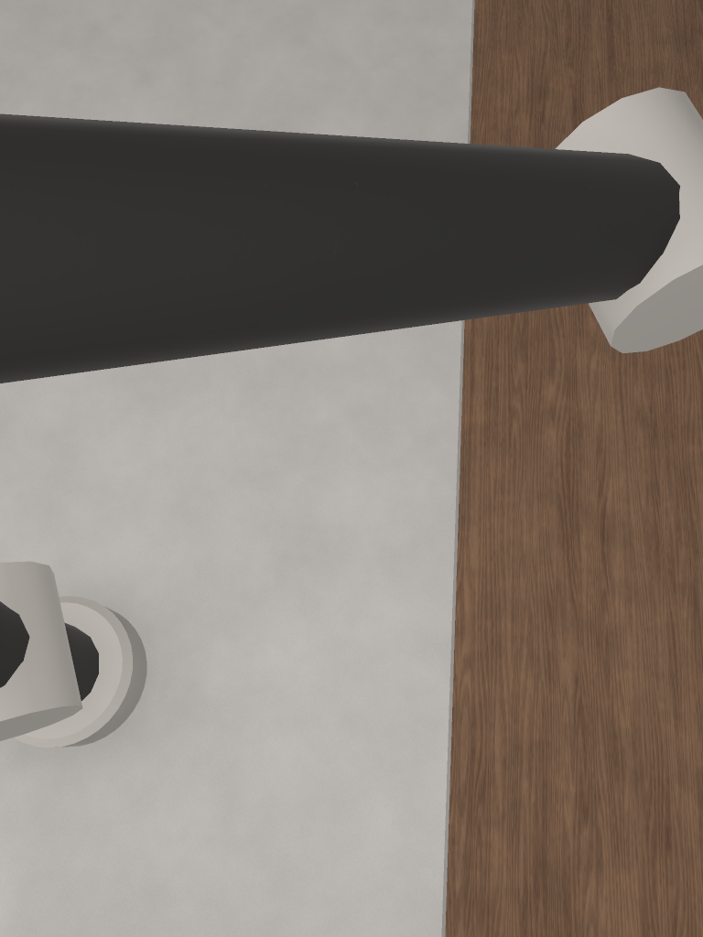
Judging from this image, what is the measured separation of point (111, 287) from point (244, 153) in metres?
0.038

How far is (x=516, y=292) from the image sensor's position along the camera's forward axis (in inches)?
7.30

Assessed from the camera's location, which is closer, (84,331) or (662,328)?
(84,331)

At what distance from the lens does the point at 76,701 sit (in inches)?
11.84

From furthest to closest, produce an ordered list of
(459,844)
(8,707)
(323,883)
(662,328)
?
1. (459,844)
2. (323,883)
3. (8,707)
4. (662,328)

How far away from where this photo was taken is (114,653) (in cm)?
37.2

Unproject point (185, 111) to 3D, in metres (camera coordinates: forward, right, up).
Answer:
(0.532, -0.118, 0.255)

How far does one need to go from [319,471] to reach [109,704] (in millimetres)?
169

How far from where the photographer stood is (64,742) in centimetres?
36.1

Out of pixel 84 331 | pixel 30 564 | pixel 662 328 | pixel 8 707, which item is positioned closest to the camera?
pixel 84 331

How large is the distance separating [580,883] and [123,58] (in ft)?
3.897

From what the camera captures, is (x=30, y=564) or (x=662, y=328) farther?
(x=30, y=564)

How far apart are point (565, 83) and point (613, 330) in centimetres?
164.3

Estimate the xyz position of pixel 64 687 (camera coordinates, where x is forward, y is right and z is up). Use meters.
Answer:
(0.297, -0.114, -0.087)

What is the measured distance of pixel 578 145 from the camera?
0.766 ft

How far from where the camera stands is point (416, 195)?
0.155 meters

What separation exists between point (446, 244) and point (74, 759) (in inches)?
13.56

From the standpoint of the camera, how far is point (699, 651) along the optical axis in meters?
1.218

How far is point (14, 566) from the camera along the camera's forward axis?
302 mm

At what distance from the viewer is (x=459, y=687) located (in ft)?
3.939

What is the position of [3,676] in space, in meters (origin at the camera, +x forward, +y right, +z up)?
(0.276, -0.129, -0.077)

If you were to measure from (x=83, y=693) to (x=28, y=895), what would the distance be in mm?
107
